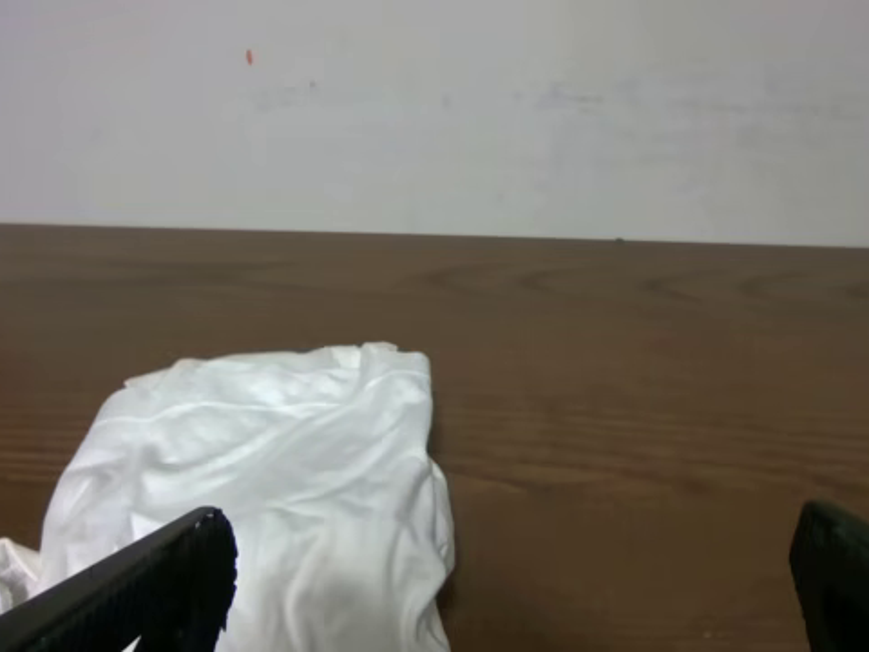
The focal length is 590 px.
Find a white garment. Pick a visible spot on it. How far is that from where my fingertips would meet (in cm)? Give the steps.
Where the fingertips would meet: at (496, 534), depth: about 9.5 cm
White garment: at (267, 435), depth: about 28.0 cm
Forward = object depth - fingertip depth = 28.0 - 9.5 = 18.5 cm
Right of the fingertips: about -11.1 cm
Down from the fingertips: about 1.8 cm
Distance = sqrt(forward^2 + right^2 + down^2) = sqrt(18.5^2 + (-11.1)^2 + 1.8^2) = 21.6 cm
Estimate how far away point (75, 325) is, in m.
0.44
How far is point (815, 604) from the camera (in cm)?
9.3
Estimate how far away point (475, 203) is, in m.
0.60
